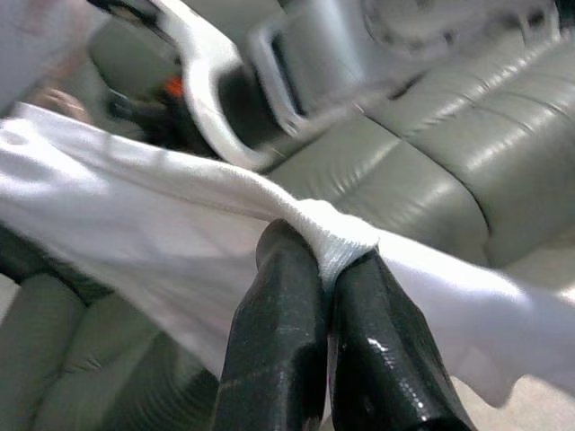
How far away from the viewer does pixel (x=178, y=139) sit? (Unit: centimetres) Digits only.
20.5
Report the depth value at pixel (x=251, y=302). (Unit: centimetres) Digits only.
6.5
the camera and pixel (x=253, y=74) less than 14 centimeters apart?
nope
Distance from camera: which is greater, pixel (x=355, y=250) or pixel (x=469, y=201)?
pixel (x=469, y=201)
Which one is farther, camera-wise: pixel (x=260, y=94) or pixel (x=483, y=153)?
pixel (x=483, y=153)
